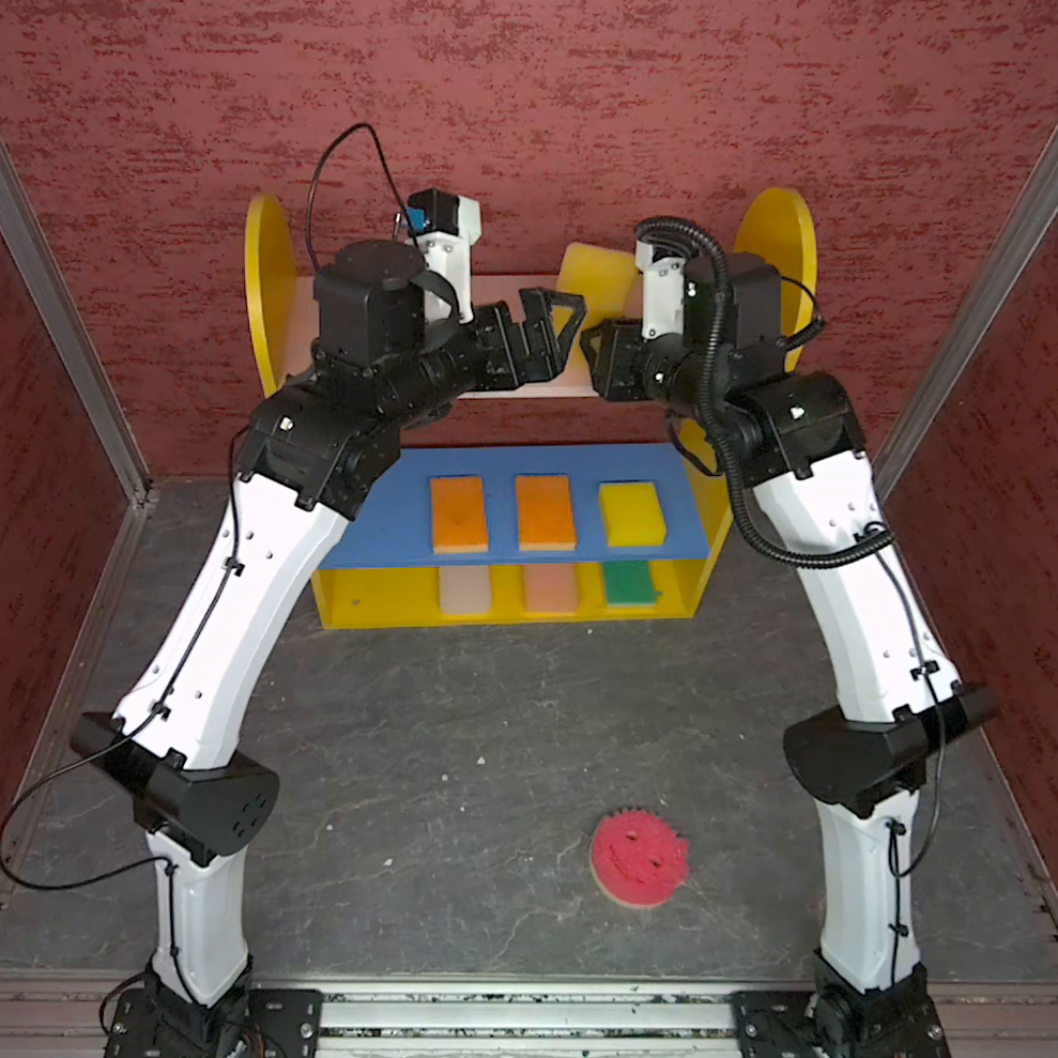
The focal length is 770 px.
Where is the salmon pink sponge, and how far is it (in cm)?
(550, 587), 105.9 cm
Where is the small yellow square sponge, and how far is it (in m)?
(628, 519), 0.971 m
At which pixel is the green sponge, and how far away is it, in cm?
(628, 580), 107.9 cm
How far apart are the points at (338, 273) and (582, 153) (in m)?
0.533
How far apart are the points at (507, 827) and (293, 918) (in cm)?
25.1
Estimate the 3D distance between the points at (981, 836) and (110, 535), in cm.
124.6
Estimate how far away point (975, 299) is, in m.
0.998
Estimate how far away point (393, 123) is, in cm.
84.7
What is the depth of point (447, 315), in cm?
58.8
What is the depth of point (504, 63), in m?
0.800
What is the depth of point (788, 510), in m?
0.536
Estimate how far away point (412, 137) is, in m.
0.858
